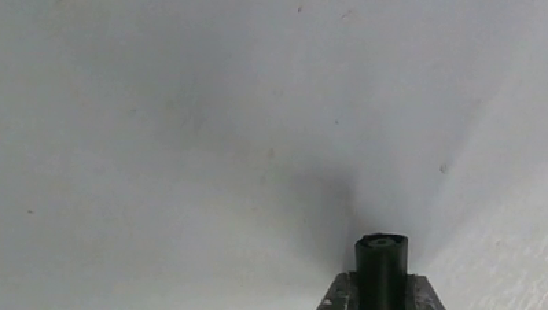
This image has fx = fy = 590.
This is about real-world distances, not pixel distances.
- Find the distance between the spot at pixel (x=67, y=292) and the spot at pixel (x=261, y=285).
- 4.4 cm
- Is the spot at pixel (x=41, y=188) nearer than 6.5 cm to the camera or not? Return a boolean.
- false
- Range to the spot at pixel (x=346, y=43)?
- 13.4 cm
